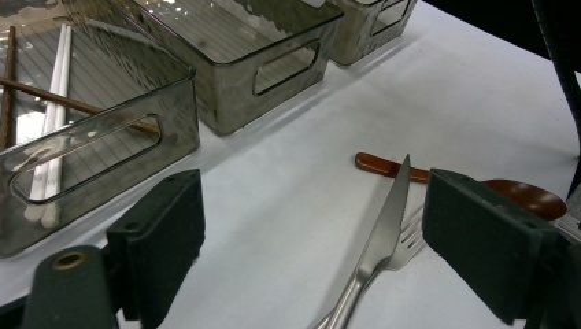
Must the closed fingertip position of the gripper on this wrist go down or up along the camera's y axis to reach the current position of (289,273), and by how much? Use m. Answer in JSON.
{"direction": "down", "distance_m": 0.067}

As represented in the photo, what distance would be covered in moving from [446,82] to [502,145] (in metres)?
0.107

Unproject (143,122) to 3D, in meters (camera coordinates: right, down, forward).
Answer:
(-0.126, -0.036, 0.254)

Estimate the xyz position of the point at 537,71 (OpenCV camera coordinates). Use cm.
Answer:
(36.6, -13.7, 43.6)

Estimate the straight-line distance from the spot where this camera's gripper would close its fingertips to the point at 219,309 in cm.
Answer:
12.1

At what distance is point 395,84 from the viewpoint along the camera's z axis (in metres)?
0.358

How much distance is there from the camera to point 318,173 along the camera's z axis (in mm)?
260

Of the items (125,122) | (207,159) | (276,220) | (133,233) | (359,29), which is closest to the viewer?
(133,233)

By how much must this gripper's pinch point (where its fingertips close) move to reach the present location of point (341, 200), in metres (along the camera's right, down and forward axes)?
(0.033, 0.022, 0.133)

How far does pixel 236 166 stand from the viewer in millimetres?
251

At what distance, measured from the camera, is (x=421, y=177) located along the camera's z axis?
26.5 cm

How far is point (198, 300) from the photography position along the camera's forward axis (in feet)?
0.609

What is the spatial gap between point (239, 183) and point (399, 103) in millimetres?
209

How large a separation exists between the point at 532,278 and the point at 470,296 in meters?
0.187

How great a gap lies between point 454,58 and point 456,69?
29 millimetres

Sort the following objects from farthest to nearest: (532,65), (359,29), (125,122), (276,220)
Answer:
(532,65) → (359,29) → (276,220) → (125,122)

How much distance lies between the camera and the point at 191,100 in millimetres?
209

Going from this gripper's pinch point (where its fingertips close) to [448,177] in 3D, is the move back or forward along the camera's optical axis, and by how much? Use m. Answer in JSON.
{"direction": "back", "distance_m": 0.031}

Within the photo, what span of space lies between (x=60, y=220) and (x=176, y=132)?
0.302ft

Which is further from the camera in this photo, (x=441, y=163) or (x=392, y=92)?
(x=392, y=92)

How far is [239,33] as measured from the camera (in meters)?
0.370

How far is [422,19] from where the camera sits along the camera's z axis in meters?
0.479

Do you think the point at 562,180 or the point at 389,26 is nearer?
the point at 562,180

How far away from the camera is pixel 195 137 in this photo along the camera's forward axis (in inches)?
9.43

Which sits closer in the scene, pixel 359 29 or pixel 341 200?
pixel 341 200

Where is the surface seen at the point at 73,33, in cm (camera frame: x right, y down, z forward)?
(-23.5, -14.3, 32.0)
